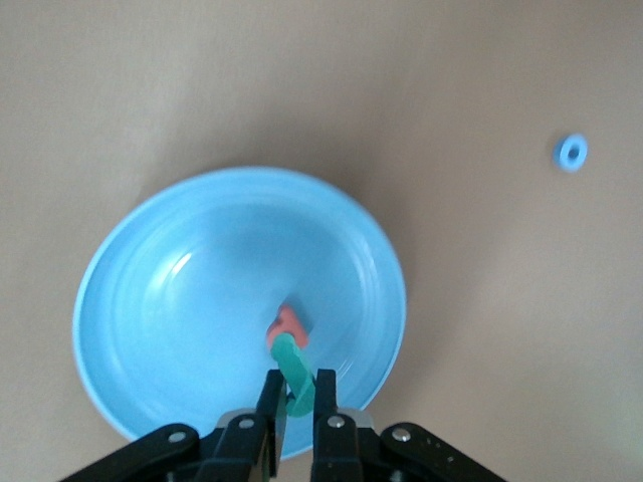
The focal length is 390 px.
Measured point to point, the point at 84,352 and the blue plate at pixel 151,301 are 4.3 centimetres apart.
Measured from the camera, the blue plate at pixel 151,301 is 23.7 centimetres away.
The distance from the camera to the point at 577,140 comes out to 28.8 centimetres.
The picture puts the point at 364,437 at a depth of 11.7 centimetres.
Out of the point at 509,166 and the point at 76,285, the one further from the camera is the point at 509,166.
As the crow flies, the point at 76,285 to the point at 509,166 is 30.1 centimetres.
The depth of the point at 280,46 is 22.7 centimetres.
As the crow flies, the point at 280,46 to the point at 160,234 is 13.0 centimetres.
